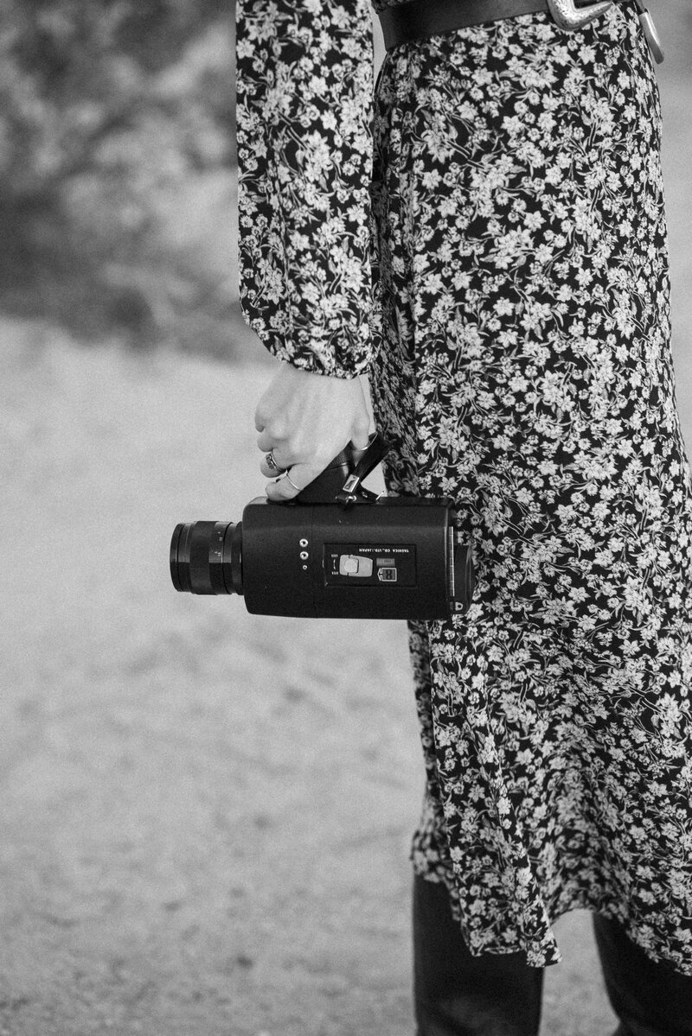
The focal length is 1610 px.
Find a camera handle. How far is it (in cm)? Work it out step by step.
Pixel: (347, 475)
Edges: (297, 503), (389, 442)
Apparent size = √((389 − 297)² + (503 − 442)²) = 110 px
True size ≈ 8.0 cm
Distance = focal length × true size ÷ apparent size = 1610 × 8.0 ÷ 110 = 117.1 cm
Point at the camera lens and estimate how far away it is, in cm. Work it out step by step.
Pixel: (208, 557)
Edges: (170, 565), (242, 550)
Apparent size = √((242 − 170)² + (565 − 550)²) = 74 px
True size ≈ 5.5 cm
Distance = focal length × true size ÷ apparent size = 1610 × 5.5 ÷ 74 = 119.7 cm
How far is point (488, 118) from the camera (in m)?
1.122
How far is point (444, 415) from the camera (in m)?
1.191
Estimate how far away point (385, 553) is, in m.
1.159
